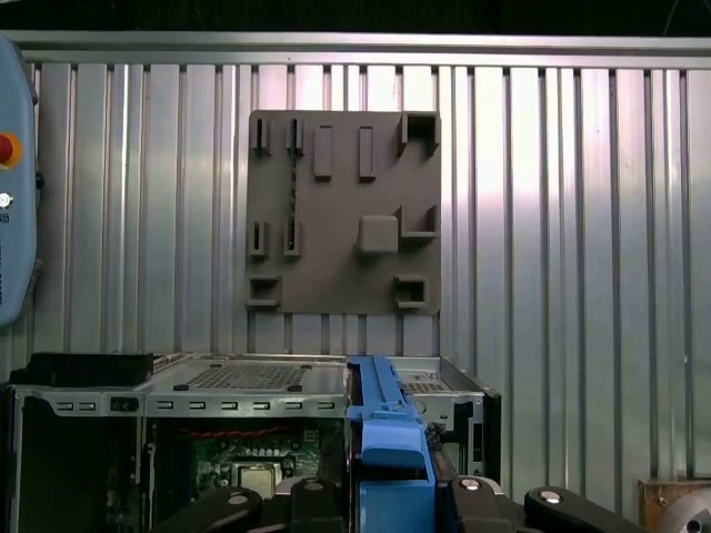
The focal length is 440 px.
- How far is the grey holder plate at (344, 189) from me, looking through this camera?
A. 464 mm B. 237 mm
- A. 464 mm
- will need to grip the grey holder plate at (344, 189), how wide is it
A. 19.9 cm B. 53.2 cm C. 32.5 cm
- A. 19.9 cm
